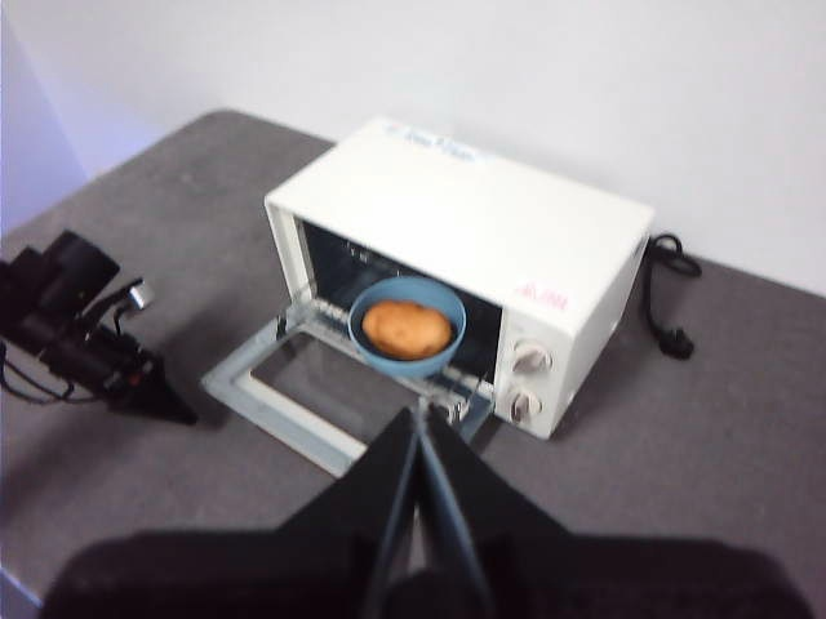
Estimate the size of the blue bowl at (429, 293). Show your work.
Physical span ≈ 11.8 cm
Opposite edges: (349, 326), (465, 326)
Span in the image = 465 - 349 = 116 px
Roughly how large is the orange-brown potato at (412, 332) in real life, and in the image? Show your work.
Physical span ≈ 9.2 cm
Opposite edges: (364, 316), (447, 344)
Span in the image = √((447 - 364)² + (344 - 316)²) = 88 px
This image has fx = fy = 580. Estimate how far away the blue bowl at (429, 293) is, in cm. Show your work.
Distance = focal length · physical span / span in the image = 580 · 11.8 / 116 = 59.0 cm
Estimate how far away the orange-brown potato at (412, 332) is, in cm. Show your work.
Distance = focal length · physical span / span in the image = 580 · 9.2 / 88 = 60.6 cm
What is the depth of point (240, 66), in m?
1.06
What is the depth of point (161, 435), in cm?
65.5
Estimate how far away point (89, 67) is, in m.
1.26
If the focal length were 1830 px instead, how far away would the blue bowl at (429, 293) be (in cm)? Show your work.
Distance = focal length · physical span / span in the image = 1830 · 11.8 / 116 = 186.2 cm
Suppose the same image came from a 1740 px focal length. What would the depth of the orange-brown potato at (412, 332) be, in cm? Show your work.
Distance = focal length · physical span / span in the image = 1740 · 9.2 / 88 = 181.9 cm
